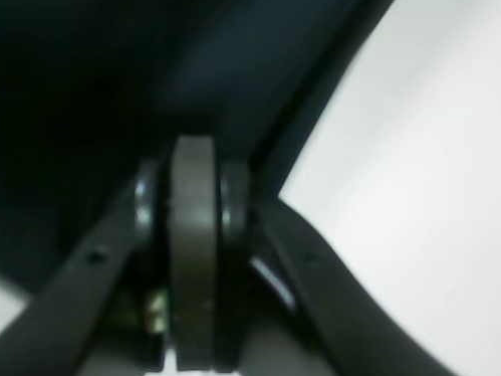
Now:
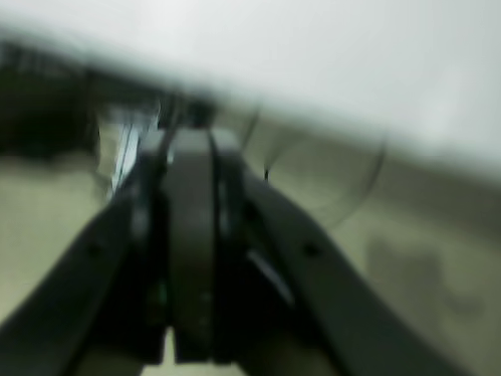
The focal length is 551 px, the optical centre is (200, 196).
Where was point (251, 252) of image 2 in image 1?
on the gripper
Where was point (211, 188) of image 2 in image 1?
on the gripper
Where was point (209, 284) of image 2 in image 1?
on the gripper
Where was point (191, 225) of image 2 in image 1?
moved
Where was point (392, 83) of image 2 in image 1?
out of view
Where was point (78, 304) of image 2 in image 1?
on the gripper
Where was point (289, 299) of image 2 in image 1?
on the gripper
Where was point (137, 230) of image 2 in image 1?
on the gripper
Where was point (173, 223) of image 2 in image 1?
on the gripper
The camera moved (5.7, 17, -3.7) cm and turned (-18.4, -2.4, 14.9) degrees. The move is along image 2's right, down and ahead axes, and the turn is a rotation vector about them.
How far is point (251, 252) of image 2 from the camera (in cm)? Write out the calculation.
Same point in image 1: it moves with the camera, so can't triangulate
Depth ~ 9.1 cm
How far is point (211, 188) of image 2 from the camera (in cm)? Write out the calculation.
Same point in image 1: it moves with the camera, so can't triangulate
Depth ~ 9.6 cm
